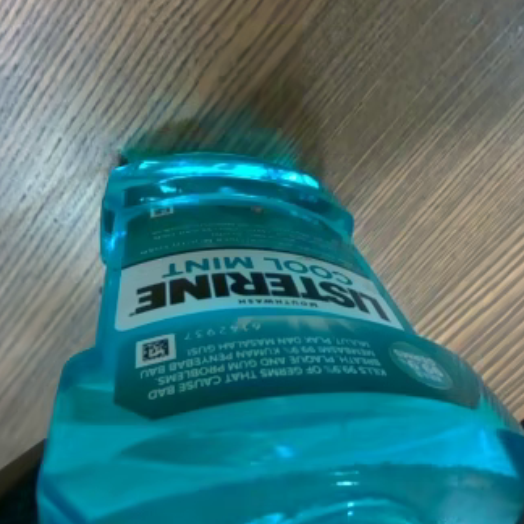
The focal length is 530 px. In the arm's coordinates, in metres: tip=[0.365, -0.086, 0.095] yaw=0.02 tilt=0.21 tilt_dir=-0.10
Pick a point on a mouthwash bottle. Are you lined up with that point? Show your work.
Mouthwash bottle: at (275, 427)
Going straight down, the gripper lands at: (237, 220)
Gap right in the image ≈ -0.006 m, after correcting for the viewing angle (in raw pixels, the point is right of the landing spot)
Gap up in the image ≈ 0.025 m, after correcting for the viewing angle (in raw pixels, the point is below the landing spot)
Image right, in the arm's axes = (cos(yaw), sin(yaw)) = (cos(0.02), sin(0.02)) = (1.000, 0.020)
Image up, in the arm's axes = (-sin(yaw), cos(yaw)) = (-0.020, 1.000)
Move = gap right × image right + gap up × image up = -0.006 × (1.000, 0.020) + 0.025 × (-0.020, 1.000) = (-0.007, 0.025) m
Target = tip + move = (0.365, -0.086) + (-0.007, 0.025) = (0.358, -0.061) m
Length of the move = √((-0.007)² + 0.025²) = 0.026 m
Lined up (within 0.02 m)? 0.026 ≥ 0.02, so no
